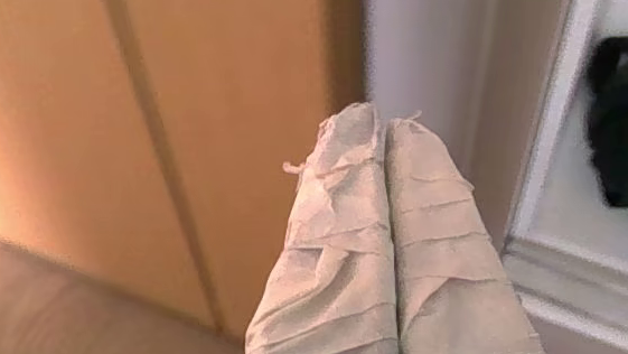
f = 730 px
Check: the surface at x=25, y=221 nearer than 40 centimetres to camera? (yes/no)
no

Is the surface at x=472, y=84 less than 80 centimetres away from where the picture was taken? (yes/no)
yes

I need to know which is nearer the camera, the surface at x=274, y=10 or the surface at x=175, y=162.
the surface at x=274, y=10

